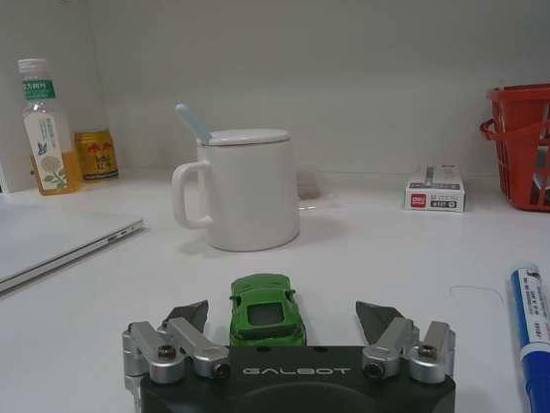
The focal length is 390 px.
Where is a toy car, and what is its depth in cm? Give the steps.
Location: (265, 314)
Endpoints: (232, 309), (297, 309)
Apparent size = 297 - 232 = 65 px
True size ≈ 3.5 cm
Depth = focal length · true size / apparent size = 390 · 3.5 / 65 = 21.0 cm
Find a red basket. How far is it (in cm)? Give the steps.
Location: (537, 127)
Endpoints: (533, 86), (533, 209)
Apparent size = 209 - 86 = 123 px
True size ≈ 11.6 cm
Depth = focal length · true size / apparent size = 390 · 11.6 / 123 = 36.8 cm
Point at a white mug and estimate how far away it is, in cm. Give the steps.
Location: (247, 182)
Endpoints: (172, 194), (296, 187)
Apparent size = √((296 - 172)² + (194 - 187)²) = 124 px
True size ≈ 10.7 cm
Depth = focal length · true size / apparent size = 390 · 10.7 / 124 = 33.7 cm
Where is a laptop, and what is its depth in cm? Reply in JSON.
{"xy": [6, 242], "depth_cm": 36.7}
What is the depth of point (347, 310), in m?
0.237
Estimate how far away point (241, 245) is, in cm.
33.1
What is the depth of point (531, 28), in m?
0.462
